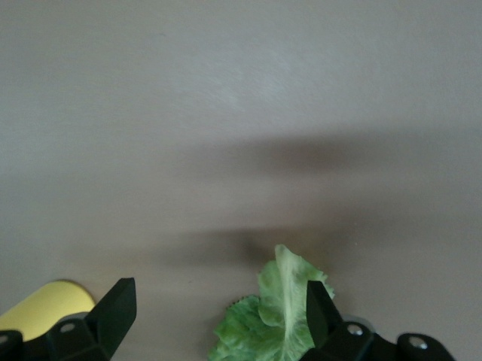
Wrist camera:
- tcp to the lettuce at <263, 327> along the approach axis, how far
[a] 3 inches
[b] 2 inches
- a
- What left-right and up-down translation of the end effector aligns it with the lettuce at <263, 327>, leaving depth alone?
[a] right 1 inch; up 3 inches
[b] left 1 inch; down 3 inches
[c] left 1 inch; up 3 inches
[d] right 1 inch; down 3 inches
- d
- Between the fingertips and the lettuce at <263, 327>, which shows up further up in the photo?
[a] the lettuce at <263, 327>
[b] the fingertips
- b
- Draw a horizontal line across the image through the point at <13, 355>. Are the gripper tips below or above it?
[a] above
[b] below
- a
